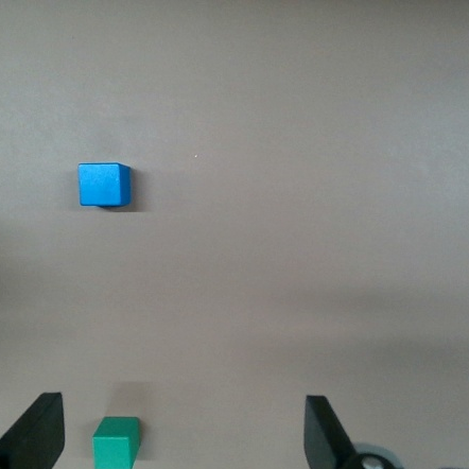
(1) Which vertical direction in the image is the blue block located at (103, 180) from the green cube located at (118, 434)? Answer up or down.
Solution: up
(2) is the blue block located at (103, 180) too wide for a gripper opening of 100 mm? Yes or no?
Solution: No.
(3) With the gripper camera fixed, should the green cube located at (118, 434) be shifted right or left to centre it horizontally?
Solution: right
